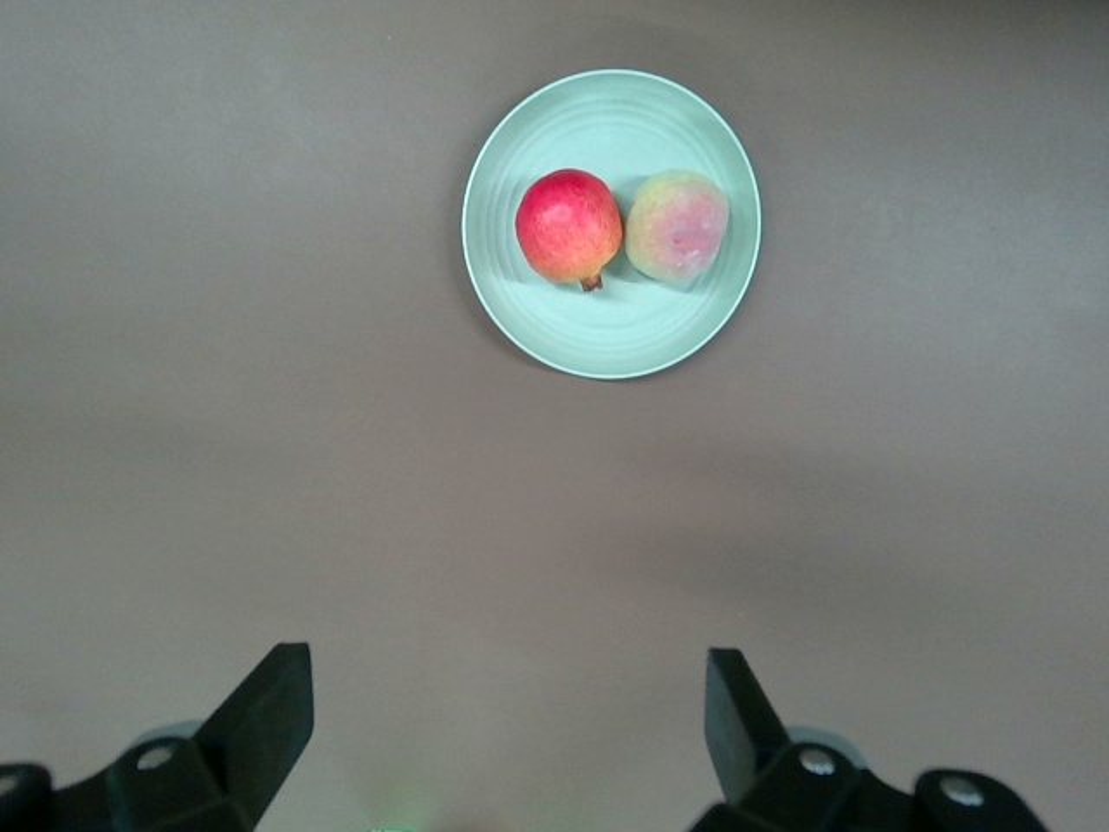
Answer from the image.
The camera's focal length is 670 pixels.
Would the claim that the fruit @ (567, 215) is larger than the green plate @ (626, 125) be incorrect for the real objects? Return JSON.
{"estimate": "yes"}

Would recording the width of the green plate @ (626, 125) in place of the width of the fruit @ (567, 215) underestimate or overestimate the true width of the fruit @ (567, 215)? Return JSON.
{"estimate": "overestimate"}

